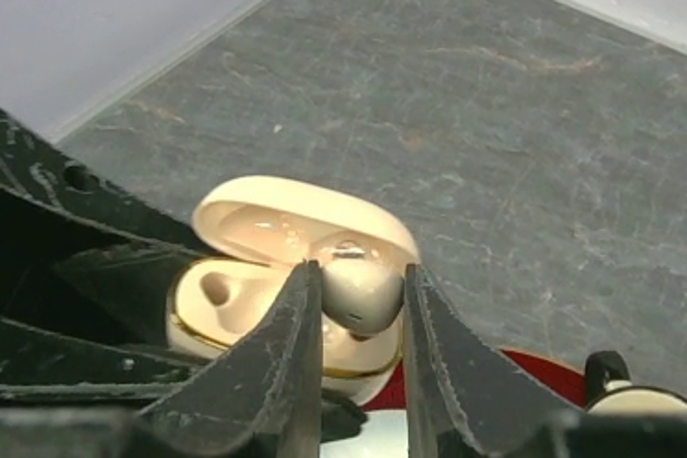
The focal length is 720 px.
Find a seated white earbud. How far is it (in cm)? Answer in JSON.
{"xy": [361, 287], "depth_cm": 14.5}
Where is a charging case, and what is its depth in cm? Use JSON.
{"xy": [274, 226], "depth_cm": 16.5}
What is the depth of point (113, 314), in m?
0.199
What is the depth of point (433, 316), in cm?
11.2
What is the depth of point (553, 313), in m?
0.540
